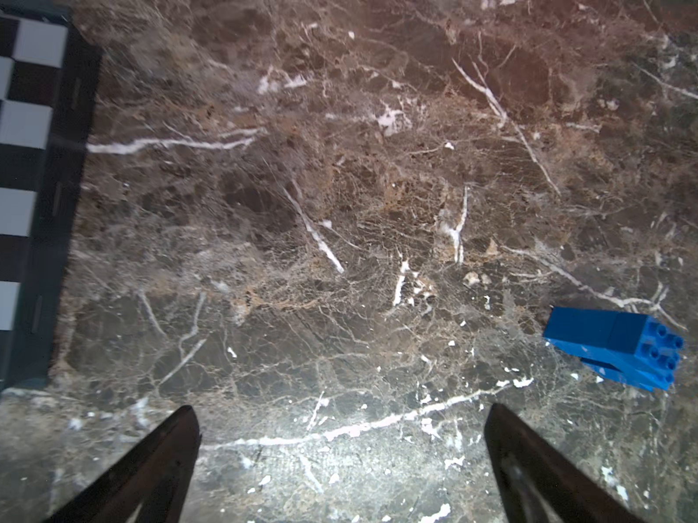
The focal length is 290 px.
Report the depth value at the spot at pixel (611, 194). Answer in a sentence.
The distance from the camera to the spot at pixel (611, 194) is 32.3 centimetres.
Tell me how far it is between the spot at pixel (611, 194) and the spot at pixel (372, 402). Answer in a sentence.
Going straight from the spot at pixel (611, 194) to the spot at pixel (372, 402) covers 32.5 centimetres.
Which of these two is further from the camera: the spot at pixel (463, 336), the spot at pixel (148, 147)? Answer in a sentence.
Between the spot at pixel (463, 336) and the spot at pixel (148, 147), the greater distance from the camera belongs to the spot at pixel (463, 336).
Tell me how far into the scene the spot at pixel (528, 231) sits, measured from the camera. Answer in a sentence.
The camera sees the spot at pixel (528, 231) at a depth of 29.8 centimetres.
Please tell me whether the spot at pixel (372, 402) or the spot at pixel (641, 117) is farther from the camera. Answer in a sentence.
In terms of distance to the camera, between the spot at pixel (372, 402) and the spot at pixel (641, 117) the larger belongs to the spot at pixel (641, 117).
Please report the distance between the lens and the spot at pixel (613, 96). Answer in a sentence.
The range from the camera to the spot at pixel (613, 96) is 33.5 centimetres.
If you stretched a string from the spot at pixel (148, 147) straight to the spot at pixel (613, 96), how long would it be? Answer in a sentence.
The segment joining the spot at pixel (148, 147) and the spot at pixel (613, 96) has a length of 47.7 centimetres.
